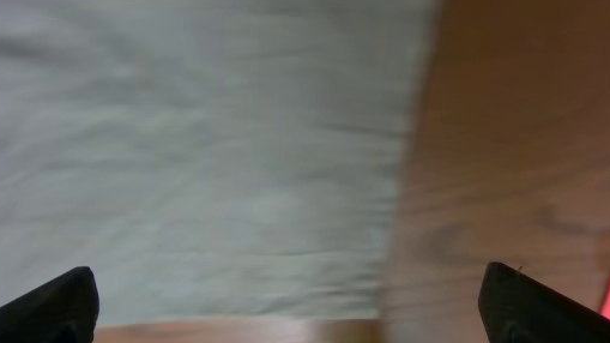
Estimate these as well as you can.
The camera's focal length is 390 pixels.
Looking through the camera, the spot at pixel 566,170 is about twenty-five centimetres away.
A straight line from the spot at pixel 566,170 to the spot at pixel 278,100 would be nineteen centimetres long.
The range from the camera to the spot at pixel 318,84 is twenty-one centimetres.
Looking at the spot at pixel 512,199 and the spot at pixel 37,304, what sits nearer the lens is the spot at pixel 37,304.
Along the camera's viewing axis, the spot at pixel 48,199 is twenty-four centimetres out.
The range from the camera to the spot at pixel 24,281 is twenty-eight centimetres.
